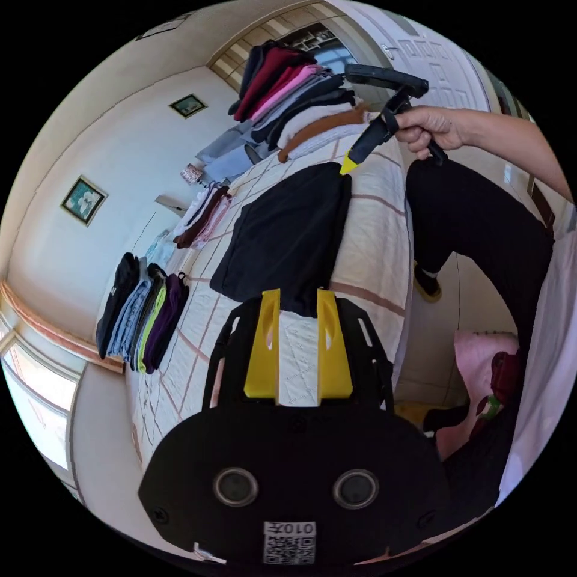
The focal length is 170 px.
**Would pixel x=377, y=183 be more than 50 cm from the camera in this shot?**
no

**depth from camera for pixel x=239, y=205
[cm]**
Roughly 71.3 cm from the viewpoint.

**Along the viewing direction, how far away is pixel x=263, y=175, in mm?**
Close to 731 mm.

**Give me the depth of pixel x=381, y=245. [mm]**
Close to 259 mm.

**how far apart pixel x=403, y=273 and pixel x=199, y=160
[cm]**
Roughly 333.3 cm.

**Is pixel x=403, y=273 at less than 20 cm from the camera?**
no

